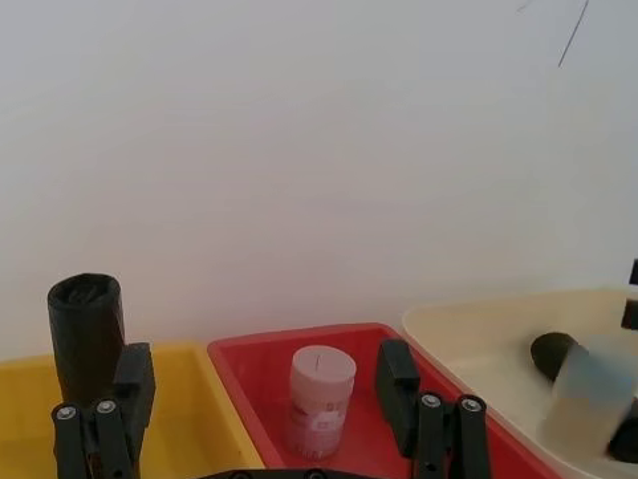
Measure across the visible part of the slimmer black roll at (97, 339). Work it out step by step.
Real size ~ 4.3 cm
Opposite edges: (53, 343), (124, 337)
Size in pixels = sqrt((124 - 53)**2 + (343 - 337)**2) = 71 px
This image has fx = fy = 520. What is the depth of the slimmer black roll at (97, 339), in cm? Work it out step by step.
Distance from the camera = focal length * real size / size in pixels = 520 * 4.3 / 71 = 31.5 cm
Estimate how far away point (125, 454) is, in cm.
14.1
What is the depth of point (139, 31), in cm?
37.6
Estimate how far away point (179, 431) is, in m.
0.485
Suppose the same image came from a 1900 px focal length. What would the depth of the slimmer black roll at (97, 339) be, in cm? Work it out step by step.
Distance from the camera = focal length * real size / size in pixels = 1900 * 4.3 / 71 = 115.1 cm
